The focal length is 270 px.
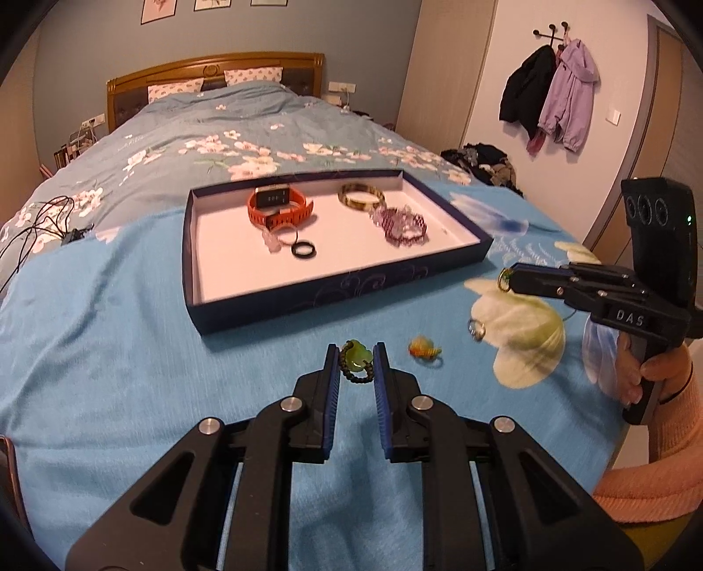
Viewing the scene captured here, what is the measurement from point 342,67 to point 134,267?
244.6 centimetres

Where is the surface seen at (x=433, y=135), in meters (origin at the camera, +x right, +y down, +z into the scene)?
(0.679, -1.281, 2.020)

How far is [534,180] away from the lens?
1.34 meters

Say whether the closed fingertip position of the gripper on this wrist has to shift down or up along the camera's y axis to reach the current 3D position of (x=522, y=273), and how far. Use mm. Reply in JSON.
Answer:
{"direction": "up", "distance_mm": 42}

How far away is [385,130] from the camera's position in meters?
1.13

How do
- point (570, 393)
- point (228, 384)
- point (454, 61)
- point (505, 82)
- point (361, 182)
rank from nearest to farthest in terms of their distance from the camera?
point (228, 384)
point (570, 393)
point (361, 182)
point (505, 82)
point (454, 61)

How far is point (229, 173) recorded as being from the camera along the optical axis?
46.7 cm

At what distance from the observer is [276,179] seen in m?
0.30

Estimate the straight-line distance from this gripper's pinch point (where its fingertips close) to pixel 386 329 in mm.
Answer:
74

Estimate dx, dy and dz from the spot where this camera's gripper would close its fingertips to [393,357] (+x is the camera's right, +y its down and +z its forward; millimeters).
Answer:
(27, 17, 52)

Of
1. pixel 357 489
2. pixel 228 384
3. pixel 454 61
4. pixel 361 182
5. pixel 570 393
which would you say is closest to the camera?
pixel 357 489

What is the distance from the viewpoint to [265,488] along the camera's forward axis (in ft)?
0.15

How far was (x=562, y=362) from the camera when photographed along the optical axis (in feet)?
0.63

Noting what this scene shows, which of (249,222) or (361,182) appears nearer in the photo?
(249,222)

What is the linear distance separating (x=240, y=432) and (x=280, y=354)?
10.0 cm

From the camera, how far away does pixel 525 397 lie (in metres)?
0.17

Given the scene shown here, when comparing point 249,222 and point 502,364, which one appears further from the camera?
point 249,222

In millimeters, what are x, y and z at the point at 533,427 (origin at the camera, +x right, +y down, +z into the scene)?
(132, 107, 147)

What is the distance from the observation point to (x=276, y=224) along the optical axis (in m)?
0.26

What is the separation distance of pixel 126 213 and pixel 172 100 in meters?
1.57

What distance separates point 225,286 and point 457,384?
0.19m

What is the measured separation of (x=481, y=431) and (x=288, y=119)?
4.317 feet

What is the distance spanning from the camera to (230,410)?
0.14m

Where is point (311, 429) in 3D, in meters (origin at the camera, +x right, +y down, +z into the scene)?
(-0.013, 0.044, 0.072)

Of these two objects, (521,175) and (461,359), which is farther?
(521,175)

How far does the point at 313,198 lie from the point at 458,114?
2.03 metres

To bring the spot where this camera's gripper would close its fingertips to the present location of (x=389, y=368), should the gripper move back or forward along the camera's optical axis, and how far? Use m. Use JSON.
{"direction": "back", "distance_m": 0.031}
